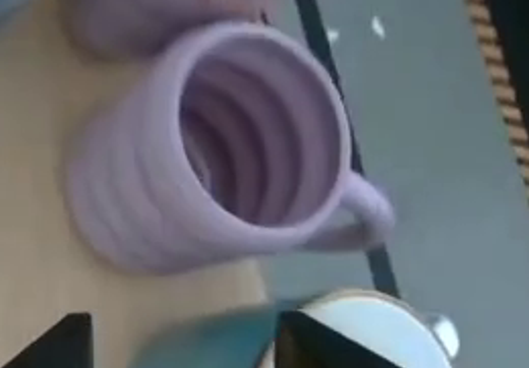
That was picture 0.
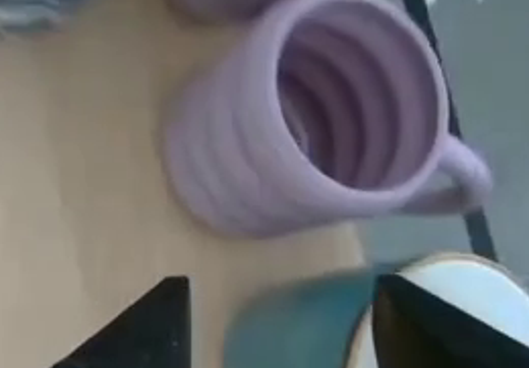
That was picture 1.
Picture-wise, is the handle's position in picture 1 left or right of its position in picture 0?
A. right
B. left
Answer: A
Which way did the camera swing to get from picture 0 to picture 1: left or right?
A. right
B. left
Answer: B
